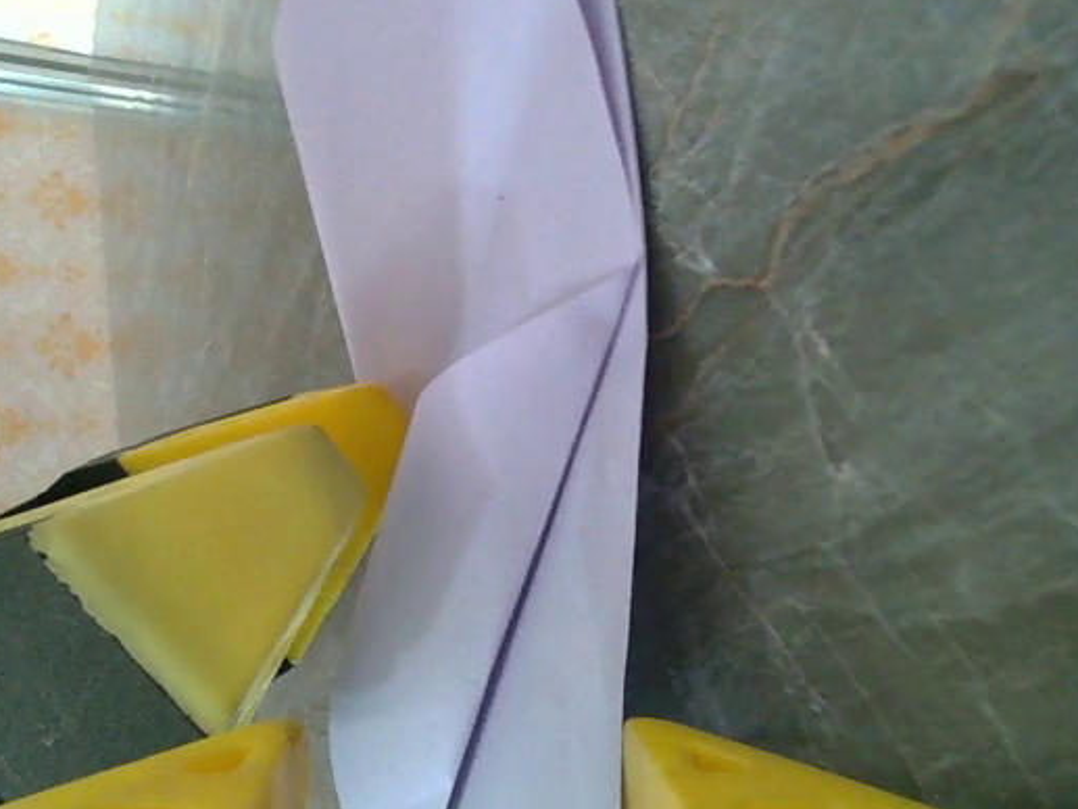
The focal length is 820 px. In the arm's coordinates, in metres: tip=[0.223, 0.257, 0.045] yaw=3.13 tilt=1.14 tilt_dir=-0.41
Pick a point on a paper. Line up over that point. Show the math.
Paper: pixel (457, 88)
Spot straight below the gripper: (677, 708)
Error right in the image ≈ -0.051 m
Error up in the image ≈ 0.093 m
Image right, in the arm's axes = (cos(yaw), sin(yaw)) = (cos(3.13), sin(3.13)) = (-1.000, 0.012)
Image up, in the arm's axes = (-sin(yaw), cos(yaw)) = (-0.012, -1.000)
Move = error right × image right + error up × image up = -0.051 × (-1.000, 0.012) + 0.093 × (-0.012, -1.000) = (0.050, -0.094) m
Goal = tip + move = (0.223, 0.257) + (0.050, -0.094) = (0.273, 0.163) m
Distance to move = √(0.050² + (-0.094)²) = 0.106 m
Lined up already (within 0.02 m)? 0.106 ≥ 0.02, so no
